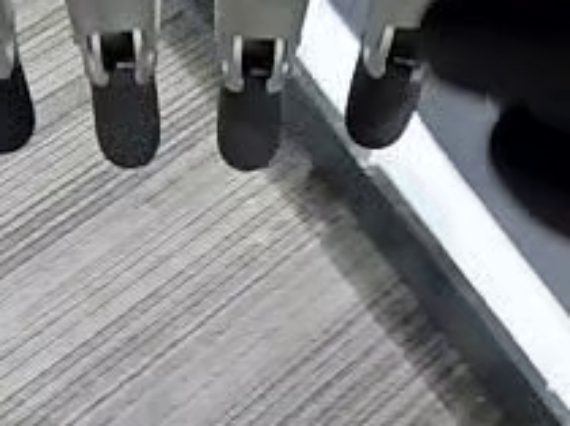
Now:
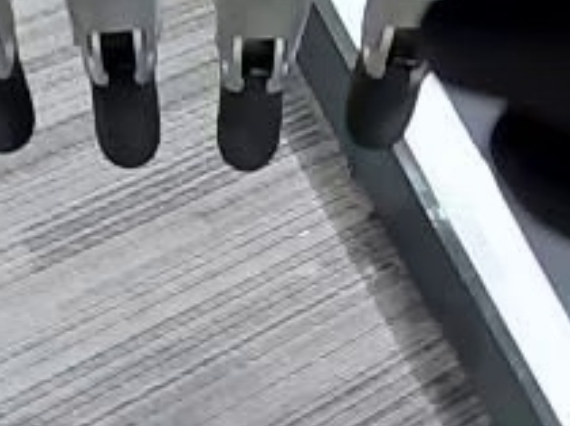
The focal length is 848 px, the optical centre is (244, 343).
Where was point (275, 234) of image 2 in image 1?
[221, 207]
